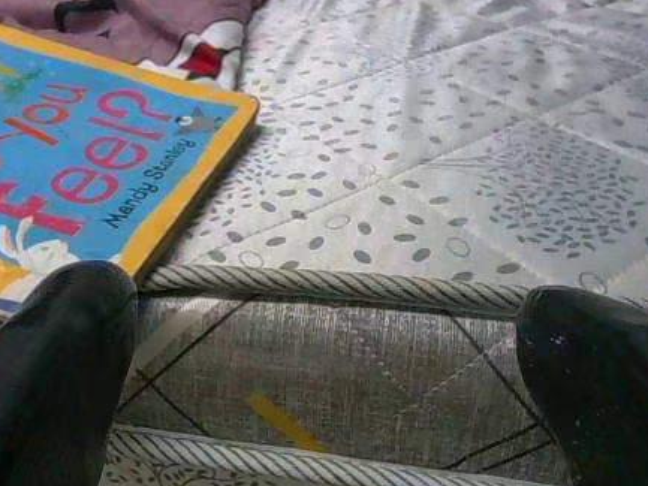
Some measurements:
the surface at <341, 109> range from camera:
33.6cm.
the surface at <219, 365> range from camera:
22.2cm.
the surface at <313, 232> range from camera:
24.7cm.
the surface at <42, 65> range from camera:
31.2cm.
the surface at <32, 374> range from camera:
6.3cm.
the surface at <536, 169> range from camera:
28.1cm.
